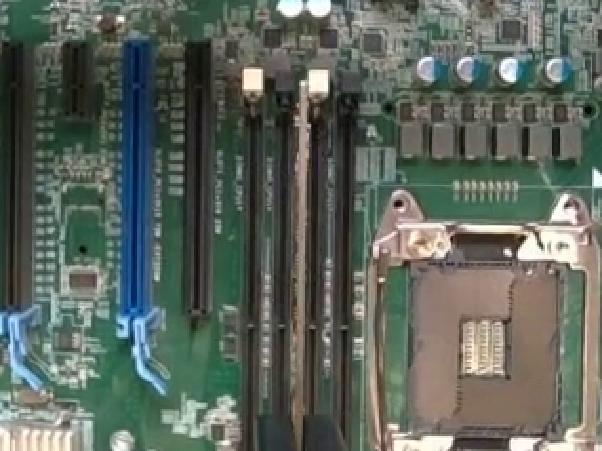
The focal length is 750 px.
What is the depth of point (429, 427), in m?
0.25
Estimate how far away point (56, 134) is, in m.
0.26
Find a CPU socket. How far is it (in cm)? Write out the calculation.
Position in the image: (479, 330)
Endpoints: (366, 350), (601, 350)
Size in pixels = 601 - 366 = 235 px
Physical size ~ 7.8 cm
Distance from the camera = focal length * physical size / size in pixels = 750 * 7.8 / 235 = 24.9 cm
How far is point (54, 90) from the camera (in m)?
0.26
